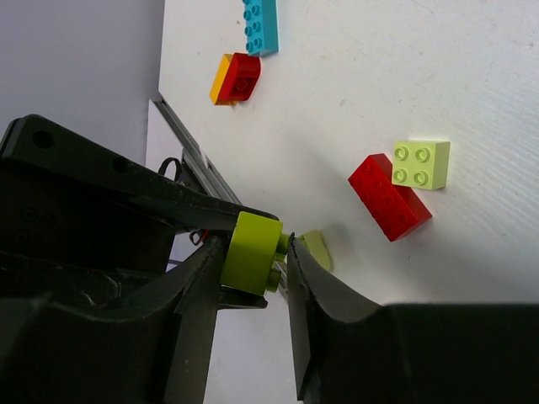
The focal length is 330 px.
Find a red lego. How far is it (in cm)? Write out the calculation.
Pixel: (393, 205)
Opposite edges: (362, 163), (412, 230)
Size in the image = √((412 - 362)² + (230 - 163)²) = 84 px
Real size ≈ 6.4 cm
Depth = focal length × real size / size in the image = 330 × 6.4 / 84 = 25.1 cm
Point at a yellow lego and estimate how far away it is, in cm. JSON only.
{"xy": [225, 62], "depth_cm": 38.3}
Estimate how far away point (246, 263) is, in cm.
13.7
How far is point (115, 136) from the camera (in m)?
0.730
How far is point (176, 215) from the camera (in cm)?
17.6
